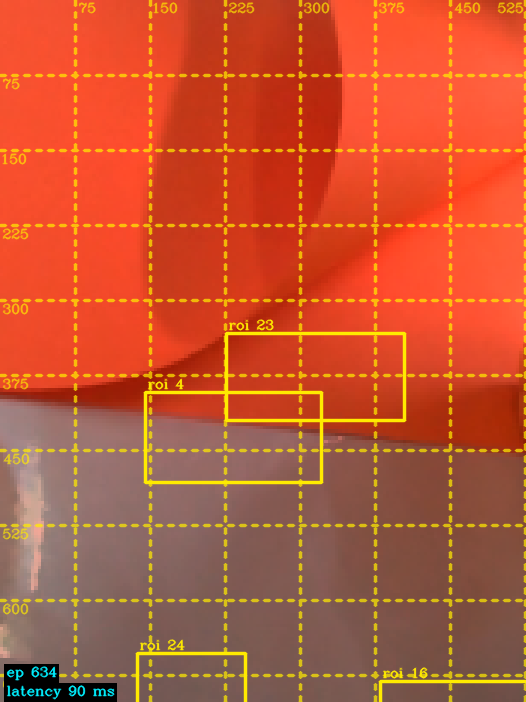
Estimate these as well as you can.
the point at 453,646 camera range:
0.063 m.
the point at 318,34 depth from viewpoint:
0.125 m.
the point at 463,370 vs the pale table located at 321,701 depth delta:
0.032 m.
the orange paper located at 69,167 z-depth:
0.083 m.
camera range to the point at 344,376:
0.079 m.
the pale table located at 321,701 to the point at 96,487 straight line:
0.028 m.
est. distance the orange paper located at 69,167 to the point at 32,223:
0.011 m.
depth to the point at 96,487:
0.060 m.
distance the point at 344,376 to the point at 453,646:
0.032 m.
